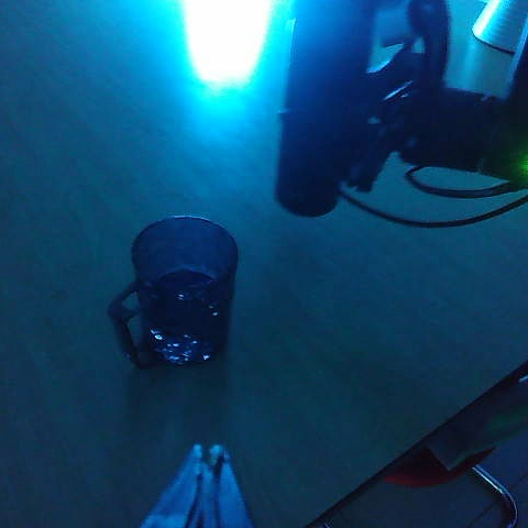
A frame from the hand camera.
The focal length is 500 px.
Is the black thermos cup located at [317, 110] found on the right side of the jaws from the camera's view?
yes

Tell me the along-axis distance from the gripper's tips to the black thermos cup located at [317, 110]. (in inches)
12.2

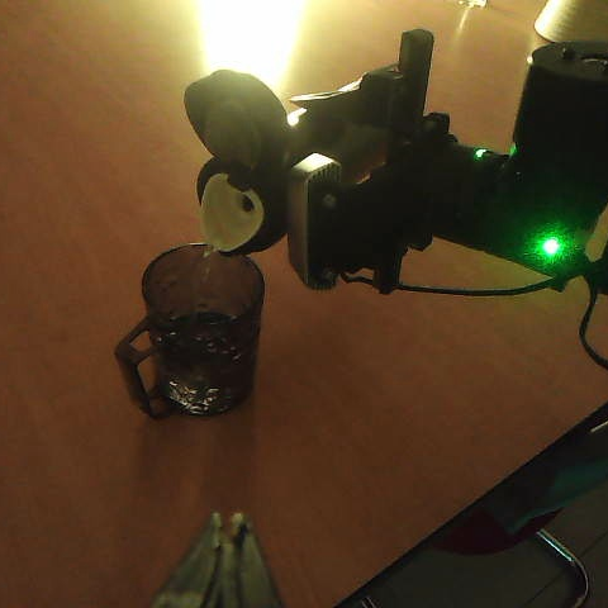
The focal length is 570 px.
Tell me the along-axis distance from the gripper's tips to the black thermos cup located at [240, 160]. (in inches)
9.6

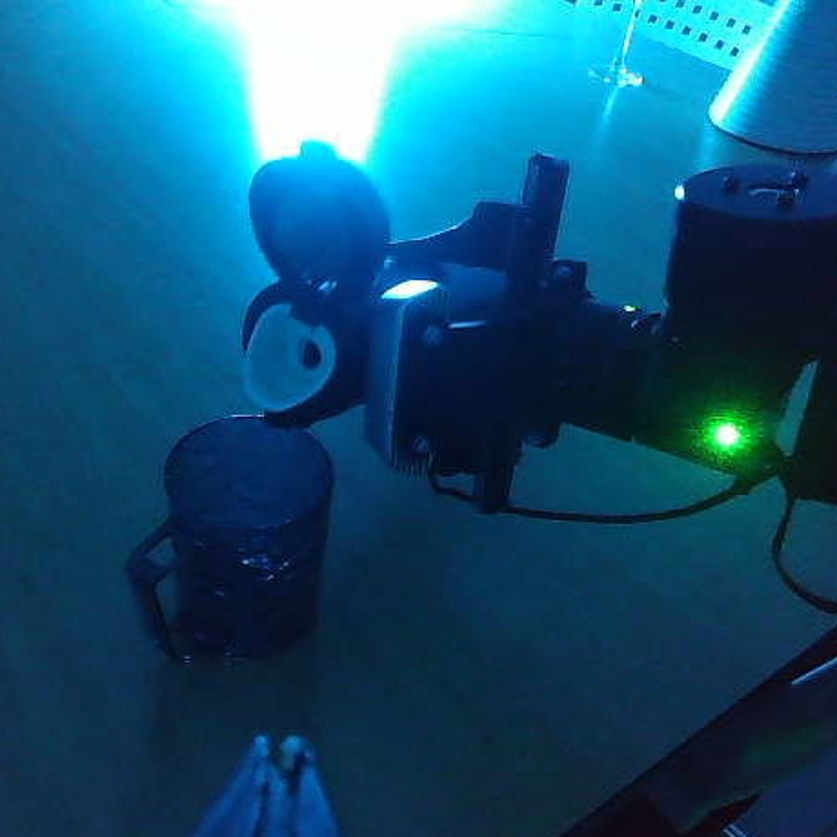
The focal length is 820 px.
Tell me the along-axis distance from the gripper's tips to the cup. (in inches)
9.0

